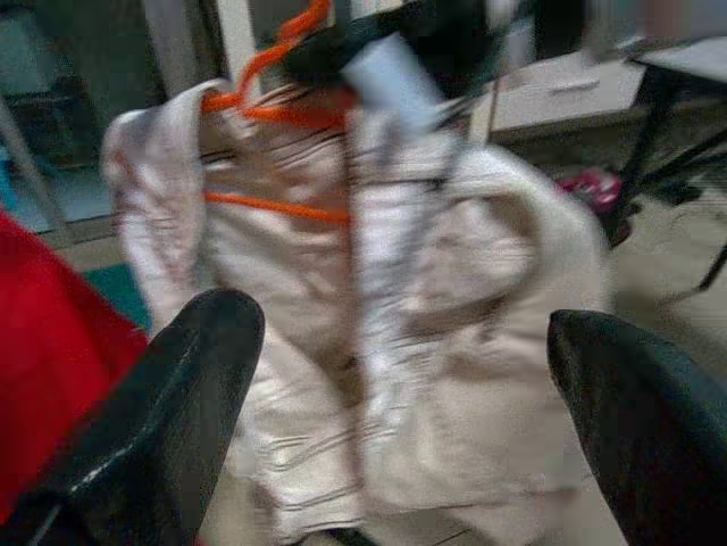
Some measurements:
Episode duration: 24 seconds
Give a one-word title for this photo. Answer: Laundry
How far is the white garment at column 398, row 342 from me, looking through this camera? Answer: 12.4 inches.
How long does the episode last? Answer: The episode lasts 24 seconds.
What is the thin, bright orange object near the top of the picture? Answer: A clothes hanger
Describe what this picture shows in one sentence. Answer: A blurry indoor view shows a pale garment hanging on an orange hanger between two dark gripper fingers, with something bright red at the left edge.
